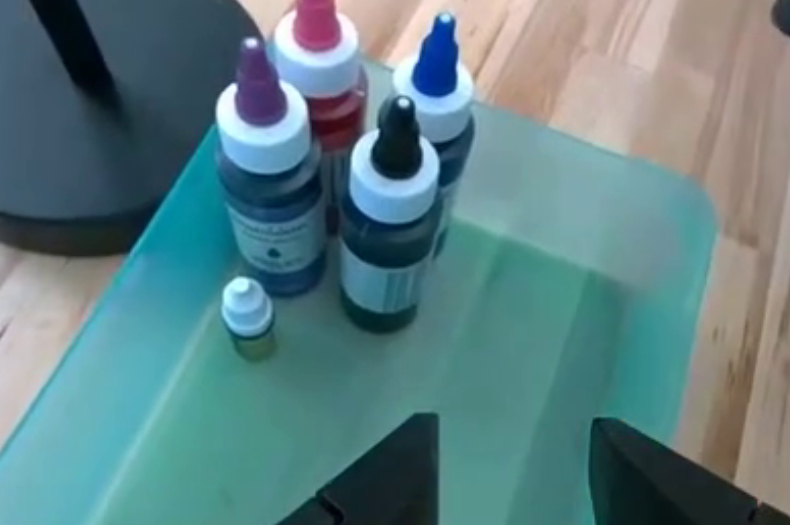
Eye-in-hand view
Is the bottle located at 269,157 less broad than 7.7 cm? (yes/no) yes
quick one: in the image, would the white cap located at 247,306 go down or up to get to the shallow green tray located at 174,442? down
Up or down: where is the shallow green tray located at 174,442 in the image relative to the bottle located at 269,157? down
